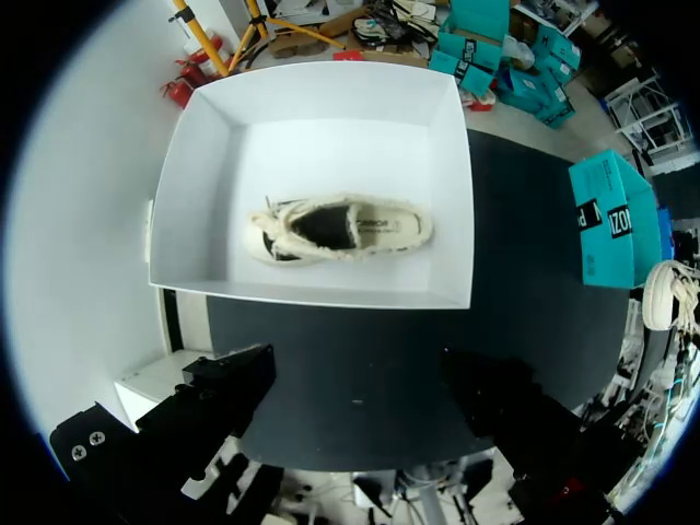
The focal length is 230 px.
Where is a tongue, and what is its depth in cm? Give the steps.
Location: (329, 226)
Edge pixels: (292, 228), (356, 227)
Apparent size = sqrt((356 - 292)^2 + (228 - 227)^2) = 64 px
True size ≈ 7.7 cm
Distance = focal length * true size / apparent size = 230 * 7.7 / 64 = 27.7 cm
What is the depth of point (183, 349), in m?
1.070
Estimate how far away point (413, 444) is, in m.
0.349
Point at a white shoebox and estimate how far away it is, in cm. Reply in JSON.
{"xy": [317, 128], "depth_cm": 33.8}
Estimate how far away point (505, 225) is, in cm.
34.7
